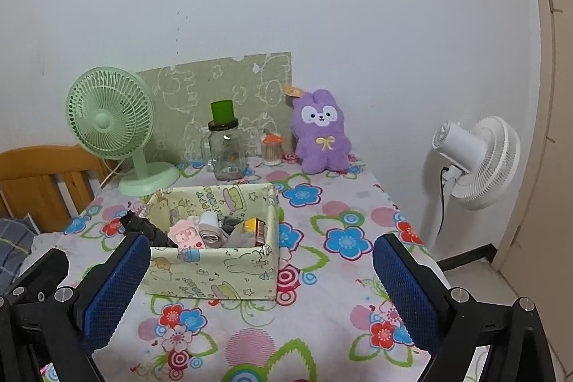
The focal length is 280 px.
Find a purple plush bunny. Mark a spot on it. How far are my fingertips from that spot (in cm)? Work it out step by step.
Where the fingertips would meet: at (263, 233), depth ~ 12.9 cm
Purple plush bunny: at (321, 132), depth ~ 64.7 cm
Forward = object depth - fingertip depth = 64.7 - 12.9 = 51.8 cm
Right of the fingertips ~ 14.2 cm
Down from the fingertips ~ -9.6 cm
Distance = sqrt(forward**2 + right**2 + down**2) = sqrt(51.8**2 + 14.2**2 + (-9.6)**2) = 54.6 cm
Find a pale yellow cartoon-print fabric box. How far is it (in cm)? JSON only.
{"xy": [214, 272], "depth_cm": 31.2}
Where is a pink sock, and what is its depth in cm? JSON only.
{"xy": [186, 235], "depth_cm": 38.2}
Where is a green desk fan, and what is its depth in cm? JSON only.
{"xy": [111, 119], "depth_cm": 51.3}
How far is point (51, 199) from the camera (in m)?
0.816
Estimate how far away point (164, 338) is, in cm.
27.9
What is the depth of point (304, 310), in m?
0.311
